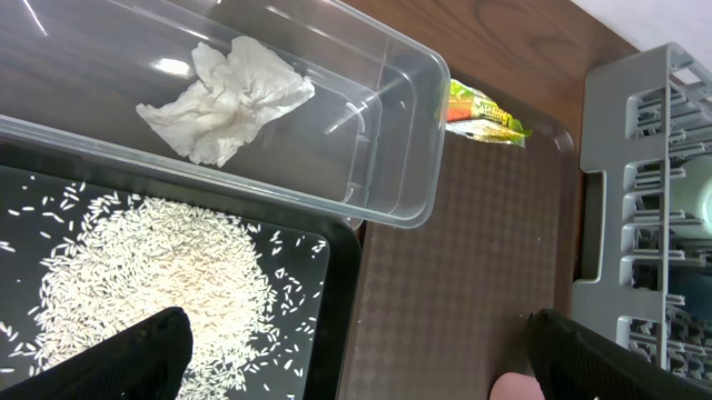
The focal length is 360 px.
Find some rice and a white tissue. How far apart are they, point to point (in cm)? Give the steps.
Rice: pixel (159, 256), depth ≈ 25.9 cm
White tissue: pixel (250, 88), depth ≈ 27.2 cm
Gap across the image ≈ 14.0 cm
Depth gap = 27.2 - 25.9 = 1.3 cm
Total distance = √(gap across the image² + depth gap²) = √(14.0² + 1.3²) = 14.1 cm
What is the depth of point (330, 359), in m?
0.30
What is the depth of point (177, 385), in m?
0.09
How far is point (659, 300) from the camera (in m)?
0.40
